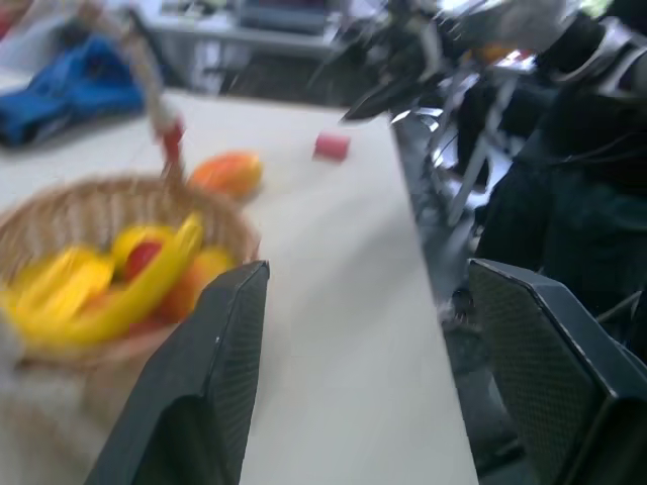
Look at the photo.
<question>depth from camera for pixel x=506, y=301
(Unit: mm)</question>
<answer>82 millimetres from the camera.</answer>
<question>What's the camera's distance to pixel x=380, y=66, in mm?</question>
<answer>About 362 millimetres from the camera.</answer>
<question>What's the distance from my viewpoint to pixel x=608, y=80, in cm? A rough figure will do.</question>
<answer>I'd say 37 centimetres.</answer>
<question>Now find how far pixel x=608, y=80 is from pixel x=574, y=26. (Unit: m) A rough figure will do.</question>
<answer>Somewhere around 0.06 metres.</answer>
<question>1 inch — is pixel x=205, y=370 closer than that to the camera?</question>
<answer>No</answer>
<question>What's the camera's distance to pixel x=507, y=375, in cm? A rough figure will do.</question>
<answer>The depth is 8 centimetres.</answer>
